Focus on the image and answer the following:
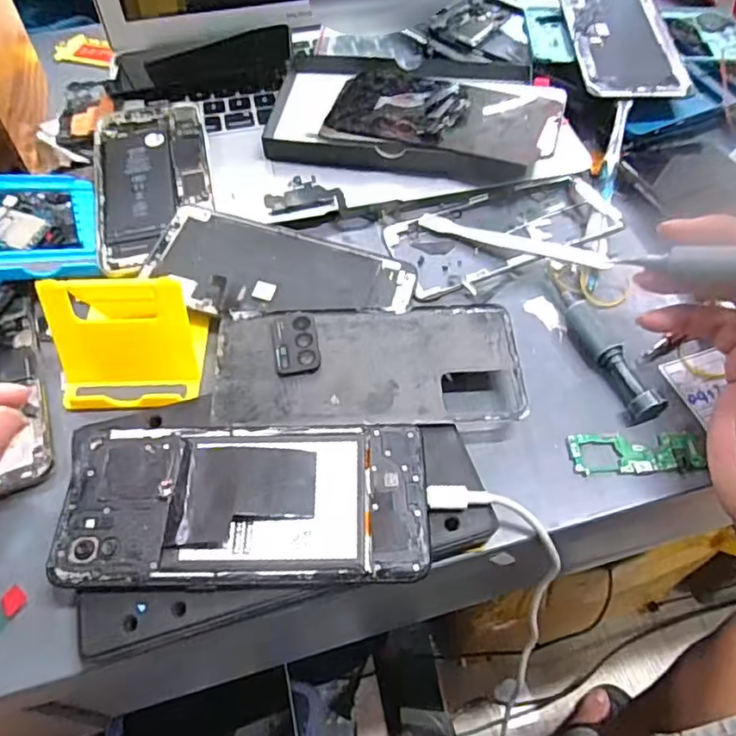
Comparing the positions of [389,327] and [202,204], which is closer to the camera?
[389,327]

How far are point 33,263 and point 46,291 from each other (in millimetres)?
66

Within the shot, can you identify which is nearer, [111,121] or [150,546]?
[150,546]

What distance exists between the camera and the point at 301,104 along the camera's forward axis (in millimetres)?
435

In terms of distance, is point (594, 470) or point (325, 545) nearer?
point (325, 545)

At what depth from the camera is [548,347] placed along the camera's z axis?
33.8 cm

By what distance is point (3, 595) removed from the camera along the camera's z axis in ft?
0.87

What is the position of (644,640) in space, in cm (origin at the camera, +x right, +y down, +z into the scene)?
(42.7, 42.2, 93.3)

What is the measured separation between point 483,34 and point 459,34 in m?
0.02

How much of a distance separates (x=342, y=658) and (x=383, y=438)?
1.701ft

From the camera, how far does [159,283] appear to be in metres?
0.30

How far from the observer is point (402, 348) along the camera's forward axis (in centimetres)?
31.7

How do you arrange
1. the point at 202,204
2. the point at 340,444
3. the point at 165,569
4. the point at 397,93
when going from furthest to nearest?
the point at 397,93 > the point at 202,204 > the point at 340,444 > the point at 165,569

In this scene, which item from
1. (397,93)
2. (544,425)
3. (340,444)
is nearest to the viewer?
(340,444)

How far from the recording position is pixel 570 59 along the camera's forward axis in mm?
450

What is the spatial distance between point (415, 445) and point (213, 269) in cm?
16.2

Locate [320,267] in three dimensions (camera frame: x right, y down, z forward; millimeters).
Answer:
(-29, -60, 361)

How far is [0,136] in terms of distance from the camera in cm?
38.6

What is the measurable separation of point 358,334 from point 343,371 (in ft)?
0.08

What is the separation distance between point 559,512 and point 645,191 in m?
0.23

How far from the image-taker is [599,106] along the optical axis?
1.397 ft

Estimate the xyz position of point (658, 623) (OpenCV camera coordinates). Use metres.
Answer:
(0.446, 0.392, 0.925)

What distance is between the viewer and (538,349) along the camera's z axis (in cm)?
33.7
